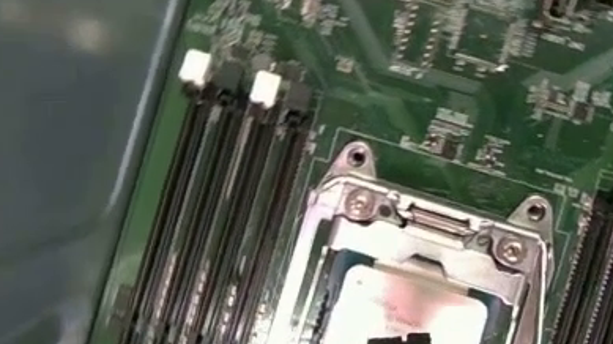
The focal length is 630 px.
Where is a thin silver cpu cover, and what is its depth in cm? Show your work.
Position in the image: (388, 261)
Opposite edges: (288, 269), (540, 342)
Size in the image = √((540 − 288)² + (342 − 269)²) = 262 px
True size ≈ 7.8 cm
Distance from the camera = focal length × true size / size in the image = 630 × 7.8 / 262 = 18.8 cm
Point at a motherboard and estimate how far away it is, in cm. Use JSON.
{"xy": [468, 112], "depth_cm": 18.8}
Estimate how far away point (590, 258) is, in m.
0.183
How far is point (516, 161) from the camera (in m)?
0.187
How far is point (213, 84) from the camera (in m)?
0.178
